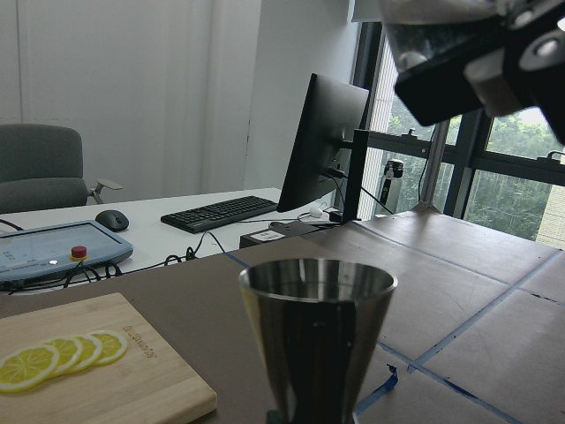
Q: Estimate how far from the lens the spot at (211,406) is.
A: About 0.393 m
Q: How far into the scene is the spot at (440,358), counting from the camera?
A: About 0.532 m
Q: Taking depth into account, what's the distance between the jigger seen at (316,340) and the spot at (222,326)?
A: About 0.453 m
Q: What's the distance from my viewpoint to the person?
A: Not found
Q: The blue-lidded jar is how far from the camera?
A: No blue-lidded jar visible
